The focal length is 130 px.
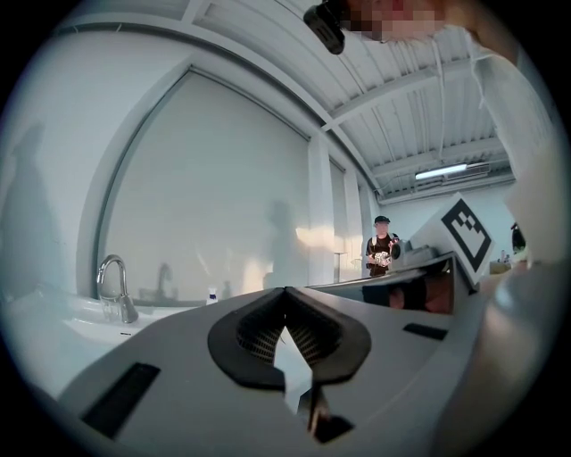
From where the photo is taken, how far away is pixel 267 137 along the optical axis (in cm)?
106.0

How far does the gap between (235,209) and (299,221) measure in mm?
590

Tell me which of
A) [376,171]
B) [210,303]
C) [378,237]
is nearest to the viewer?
[210,303]

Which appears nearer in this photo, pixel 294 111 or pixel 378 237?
pixel 294 111

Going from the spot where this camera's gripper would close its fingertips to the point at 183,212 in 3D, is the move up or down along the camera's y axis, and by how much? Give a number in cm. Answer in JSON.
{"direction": "up", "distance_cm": 12.2}

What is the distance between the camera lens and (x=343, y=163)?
1.970 metres

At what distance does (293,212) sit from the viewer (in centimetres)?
116.9

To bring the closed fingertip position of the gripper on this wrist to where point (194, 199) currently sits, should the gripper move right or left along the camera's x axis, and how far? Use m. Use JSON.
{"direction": "left", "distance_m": 0.491}

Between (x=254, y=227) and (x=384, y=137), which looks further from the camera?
(x=384, y=137)

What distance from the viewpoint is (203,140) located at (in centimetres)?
69.2

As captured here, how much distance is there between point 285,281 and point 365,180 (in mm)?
2632

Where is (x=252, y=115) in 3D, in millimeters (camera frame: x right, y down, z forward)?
(-277, -972, 969)

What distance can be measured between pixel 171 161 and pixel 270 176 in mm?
693

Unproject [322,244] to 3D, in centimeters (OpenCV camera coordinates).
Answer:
(35.5, 16.5, 119.5)

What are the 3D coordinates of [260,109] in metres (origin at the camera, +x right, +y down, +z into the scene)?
(-0.226, -1.120, 1.039)

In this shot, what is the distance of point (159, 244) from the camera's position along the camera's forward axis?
50.7 centimetres

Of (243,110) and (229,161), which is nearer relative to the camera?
(229,161)

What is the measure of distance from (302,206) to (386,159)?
2221 millimetres

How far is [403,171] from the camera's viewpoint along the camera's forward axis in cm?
224.4

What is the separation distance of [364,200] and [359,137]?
1.258 meters

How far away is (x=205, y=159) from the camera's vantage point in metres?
0.700

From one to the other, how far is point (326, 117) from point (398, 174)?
2.353 m

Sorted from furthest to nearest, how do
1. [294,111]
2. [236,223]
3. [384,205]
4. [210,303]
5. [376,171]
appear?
1. [384,205]
2. [376,171]
3. [294,111]
4. [236,223]
5. [210,303]

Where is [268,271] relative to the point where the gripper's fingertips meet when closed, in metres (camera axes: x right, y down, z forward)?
(-0.112, 0.270, 0.808)

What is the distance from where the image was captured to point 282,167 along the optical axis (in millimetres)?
1140

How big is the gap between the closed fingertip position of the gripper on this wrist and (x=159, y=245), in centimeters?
72.3

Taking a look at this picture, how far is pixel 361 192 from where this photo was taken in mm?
2554
